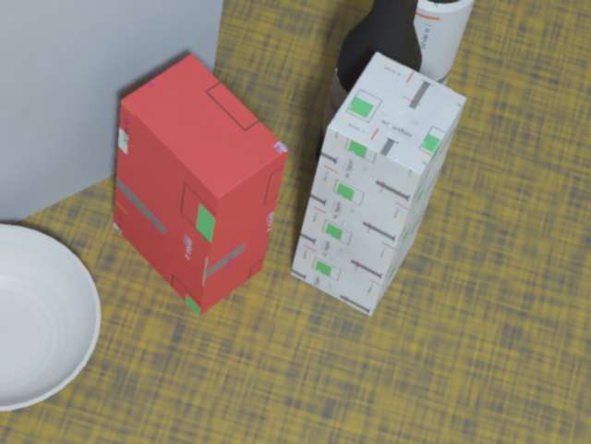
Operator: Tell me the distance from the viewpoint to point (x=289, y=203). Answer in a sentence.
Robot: The depth of point (x=289, y=203) is 4.3 feet.
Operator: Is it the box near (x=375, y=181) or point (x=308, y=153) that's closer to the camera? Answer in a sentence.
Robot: Measured from the camera, the closer of the box near (x=375, y=181) and point (x=308, y=153) is the box near (x=375, y=181).
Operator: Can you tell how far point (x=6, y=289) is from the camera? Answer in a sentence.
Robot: In camera coordinates, point (x=6, y=289) has a depth of 4.0 feet.
